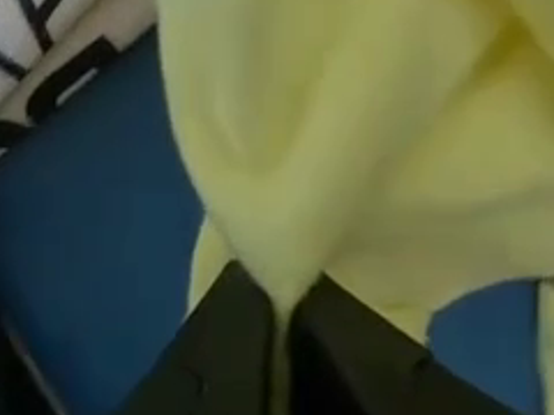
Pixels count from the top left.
**Question:** Which lies at the greater depth: point x=31, y=356 or point x=437, y=155?
**Answer:** point x=31, y=356

**Question:** Give me the depth of point x=8, y=312. Use millimetres. A rough figure will do. Digits only.
**Answer:** 200

**Question:** From point x=8, y=312, how far is point x=144, y=229 in millimetres? A rough figure will do. Digits only.
**Answer:** 45

